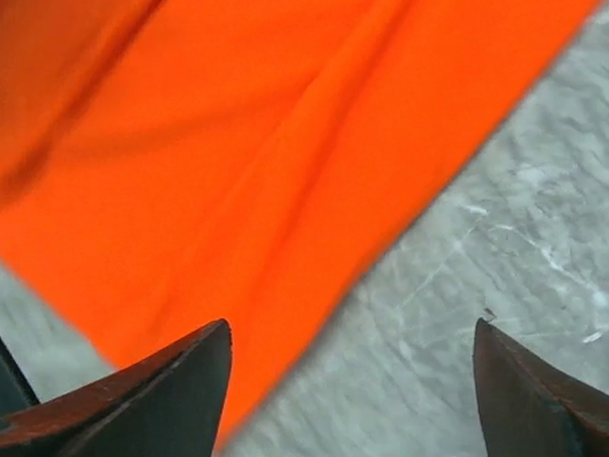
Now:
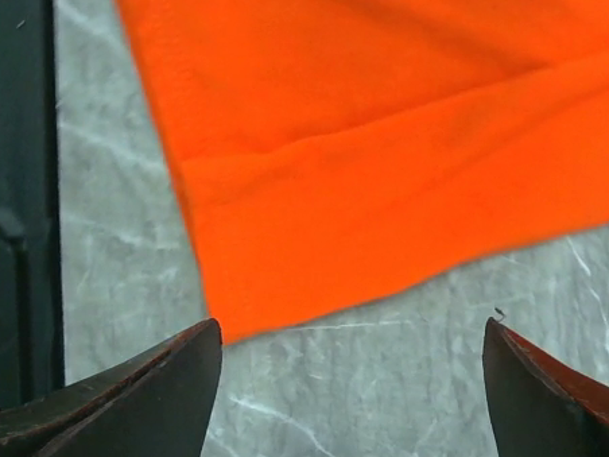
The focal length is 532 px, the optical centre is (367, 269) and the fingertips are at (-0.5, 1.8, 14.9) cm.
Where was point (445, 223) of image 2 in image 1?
[319, 257]
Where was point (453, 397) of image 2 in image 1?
[432, 396]
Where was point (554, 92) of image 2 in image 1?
[338, 89]
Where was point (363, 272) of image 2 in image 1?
[279, 340]
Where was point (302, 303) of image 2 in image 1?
[248, 393]
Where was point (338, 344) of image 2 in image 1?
[304, 406]
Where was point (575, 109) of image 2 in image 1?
[367, 89]
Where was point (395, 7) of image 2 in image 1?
[175, 123]
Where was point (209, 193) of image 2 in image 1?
[128, 346]
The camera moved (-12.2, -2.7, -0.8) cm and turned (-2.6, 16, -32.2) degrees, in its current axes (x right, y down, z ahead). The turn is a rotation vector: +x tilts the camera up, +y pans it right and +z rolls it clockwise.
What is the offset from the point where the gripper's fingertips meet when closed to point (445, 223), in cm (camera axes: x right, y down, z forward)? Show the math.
Match in image 1: (319, 257)
Lens distortion: small
Without the rotation = (319, 257) rotated by (2.6, -16, 32.2) degrees = (191, 164)
Disparity in x = 191 − 445 = -254 px
Pixels from centre = 191 − 367 = -176 px
Depth = (focal length × move right − pixels from centre × move ahead) ÷ disparity = (532 × (-12.2) − (-176) × (-0.8)) ÷ (-254) = (-6490.4 − 140.8) ÷ (-254) = -6631.2 ÷ (-254) = 26.1 cm
Right of the camera = (x − centre x) × depth ÷ focal length = (445 − 367) × 26.1 ÷ 532 = 3.8 cm
Down from the camera = (y − centre y) × depth ÷ focal length = (223 − 269) × 26.1 ÷ 532 = -2.3 cm
From the fingertips = (right, down, depth) − fingertips = (3.8, -2.3, 26.1) − (-0.5, 1.8, 14.9) = (4.3, -4.1, 11.2) cm
Between the fingers? no
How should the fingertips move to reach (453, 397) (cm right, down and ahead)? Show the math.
Match in image 1: (432, 396)
Lens distortion: small
Without the rotation = (432, 396) rotated by (2.6, -16, 32.2) degrees = (218, 348)
Disparity in x = 218 − 453 = -235 px
Pixels from centre = 218 − 367 = -149 px
Depth = (focal length × move right − pixels from centre × move ahead) ÷ disparity = (532 × (-12.2) − (-149) × (-0.8)) ÷ (-235) = (-6490.4 − 119.2) ÷ (-235) = -6609.6 ÷ (-235) = 28.1 cm
Right of the camera = (x − centre x) × depth ÷ focal length = (453 − 367) × 28.1 ÷ 532 = 4.5 cm
Down from the camera = (y − centre y) × depth ÷ focal length = (397 − 269) × 28.1 ÷ 532 = 6.8 cm
From the fingertips = (right, down, depth) − fingertips = (4.5, 6.8, 28.1) − (-0.5, 1.8, 14.9) = (5.0, 5.0, 13.2) cm
Between the fingers? no
